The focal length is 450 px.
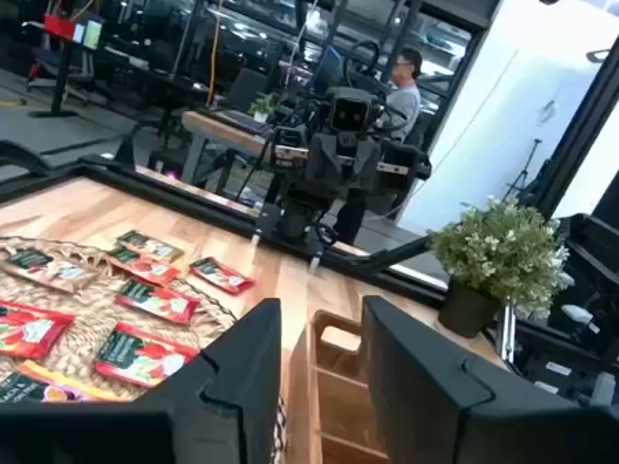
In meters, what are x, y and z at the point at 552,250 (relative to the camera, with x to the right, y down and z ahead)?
(0.339, 0.026, 0.639)

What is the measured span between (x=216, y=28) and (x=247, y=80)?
1.214 m

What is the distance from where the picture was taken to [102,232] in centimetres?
55.0

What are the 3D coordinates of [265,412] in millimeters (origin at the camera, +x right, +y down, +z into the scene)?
(-8, 32, 77)

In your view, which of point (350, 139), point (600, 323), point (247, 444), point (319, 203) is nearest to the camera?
point (247, 444)

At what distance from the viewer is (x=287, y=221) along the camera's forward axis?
75.4 cm

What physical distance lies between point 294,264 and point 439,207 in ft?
11.409

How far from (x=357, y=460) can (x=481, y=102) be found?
3974mm

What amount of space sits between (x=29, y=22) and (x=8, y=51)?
42.1cm

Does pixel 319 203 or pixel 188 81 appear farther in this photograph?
pixel 188 81

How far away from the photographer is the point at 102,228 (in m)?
0.563

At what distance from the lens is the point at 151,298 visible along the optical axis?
17.16 inches

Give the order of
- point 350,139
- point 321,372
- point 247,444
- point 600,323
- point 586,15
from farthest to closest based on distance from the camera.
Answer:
point 586,15 > point 600,323 > point 350,139 > point 321,372 > point 247,444

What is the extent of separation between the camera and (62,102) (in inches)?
168.38

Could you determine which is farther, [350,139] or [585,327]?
[585,327]

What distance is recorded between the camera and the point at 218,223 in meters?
0.744

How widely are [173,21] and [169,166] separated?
79.16 inches

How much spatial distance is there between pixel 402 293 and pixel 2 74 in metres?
5.270

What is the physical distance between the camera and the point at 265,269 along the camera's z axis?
25.67 inches

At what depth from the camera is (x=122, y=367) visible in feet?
1.077

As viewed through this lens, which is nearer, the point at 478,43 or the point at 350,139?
the point at 350,139

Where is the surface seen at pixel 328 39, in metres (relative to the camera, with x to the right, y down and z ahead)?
(0.152, -1.586, 3.703)

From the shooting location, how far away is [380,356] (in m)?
0.089
